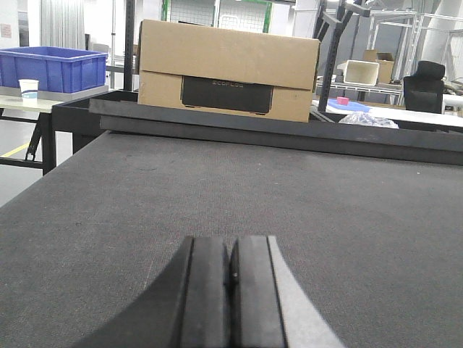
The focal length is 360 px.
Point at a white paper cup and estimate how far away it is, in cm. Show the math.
Position in the image: (30, 86)
Endpoints: (28, 79), (28, 103)
Apparent size = 103 − 79 = 24 px
Actual size ≈ 9.0 cm
Depth = focal length × actual size ÷ apparent size = 360 × 9.0 ÷ 24 = 135.0 cm
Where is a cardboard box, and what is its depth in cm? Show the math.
Position in the image: (201, 68)
Endpoints: (139, 61), (315, 81)
Apparent size = √((315 − 139)² + (81 − 61)²) = 177 px
Actual size ≈ 45.5 cm
Depth = focal length × actual size ÷ apparent size = 360 × 45.5 ÷ 177 = 92.5 cm
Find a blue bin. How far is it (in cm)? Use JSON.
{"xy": [63, 70], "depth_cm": 143.3}
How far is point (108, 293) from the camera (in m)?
0.353
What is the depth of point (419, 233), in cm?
55.0
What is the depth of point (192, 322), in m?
0.075
